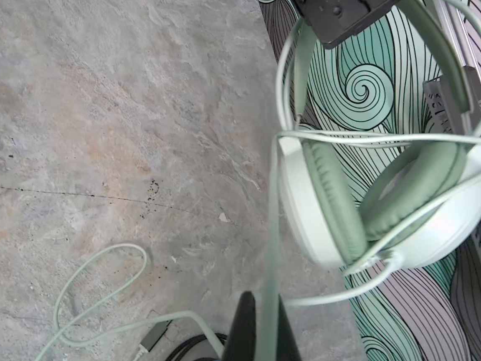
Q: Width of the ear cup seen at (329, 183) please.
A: 2.4 cm
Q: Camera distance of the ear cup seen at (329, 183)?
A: 20.9 cm
